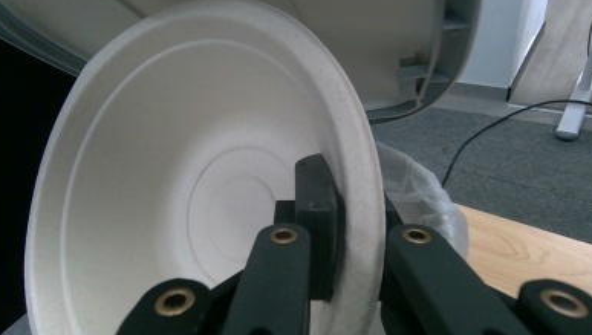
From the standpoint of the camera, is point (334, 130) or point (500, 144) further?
point (500, 144)

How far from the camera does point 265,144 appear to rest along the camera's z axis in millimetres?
167

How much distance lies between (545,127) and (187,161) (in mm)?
1572

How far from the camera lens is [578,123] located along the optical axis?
4.094 ft

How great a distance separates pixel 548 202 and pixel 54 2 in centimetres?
134.5

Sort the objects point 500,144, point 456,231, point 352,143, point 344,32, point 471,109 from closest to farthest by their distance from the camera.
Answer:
1. point 352,143
2. point 344,32
3. point 456,231
4. point 500,144
5. point 471,109

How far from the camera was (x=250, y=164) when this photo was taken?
0.569 feet

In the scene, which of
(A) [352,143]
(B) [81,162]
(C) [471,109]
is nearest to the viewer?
(A) [352,143]

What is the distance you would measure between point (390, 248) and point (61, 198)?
17.4 centimetres

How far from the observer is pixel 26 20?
136 mm

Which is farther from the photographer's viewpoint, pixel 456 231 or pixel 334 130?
pixel 456 231

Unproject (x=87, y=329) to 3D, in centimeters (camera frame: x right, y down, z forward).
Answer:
(-9.7, 7.6, 15.6)

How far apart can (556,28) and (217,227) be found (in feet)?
7.904

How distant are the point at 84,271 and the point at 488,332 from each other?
184mm

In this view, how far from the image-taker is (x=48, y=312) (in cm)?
15.3

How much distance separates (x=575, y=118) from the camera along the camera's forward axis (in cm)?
126.9

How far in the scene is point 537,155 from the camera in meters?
1.233

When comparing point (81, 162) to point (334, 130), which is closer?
point (334, 130)

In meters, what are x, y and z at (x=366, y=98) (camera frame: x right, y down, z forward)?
(0.039, -0.038, 0.181)

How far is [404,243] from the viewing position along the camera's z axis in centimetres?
6.9

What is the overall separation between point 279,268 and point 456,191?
51.21 inches

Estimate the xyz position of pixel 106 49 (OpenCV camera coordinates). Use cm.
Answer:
(-8.7, -5.4, 15.3)

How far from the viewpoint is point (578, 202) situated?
3.456 ft
